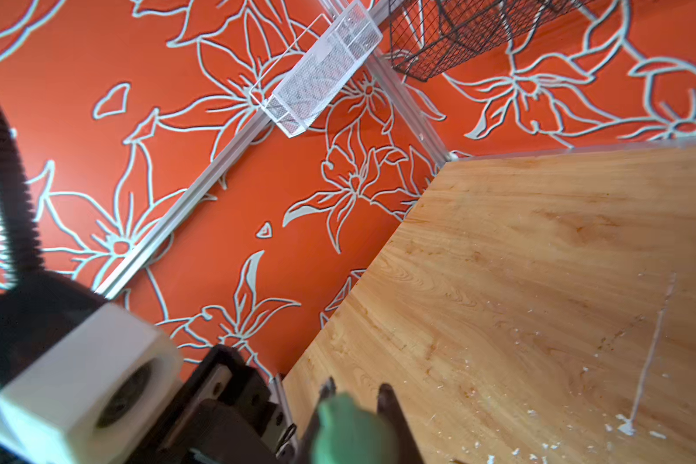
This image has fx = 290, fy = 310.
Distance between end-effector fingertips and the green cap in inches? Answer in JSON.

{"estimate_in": 1.0}

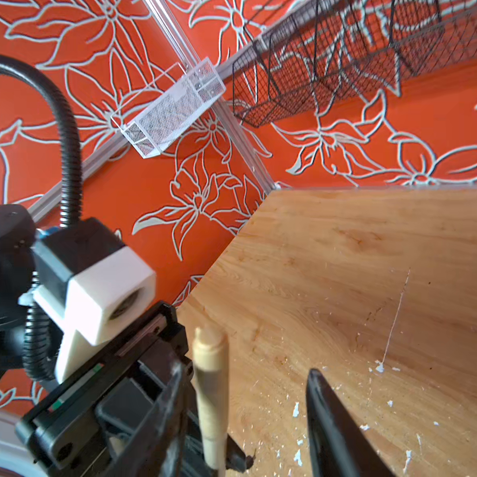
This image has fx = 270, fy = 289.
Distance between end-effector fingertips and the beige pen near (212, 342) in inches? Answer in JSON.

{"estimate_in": 0.8}

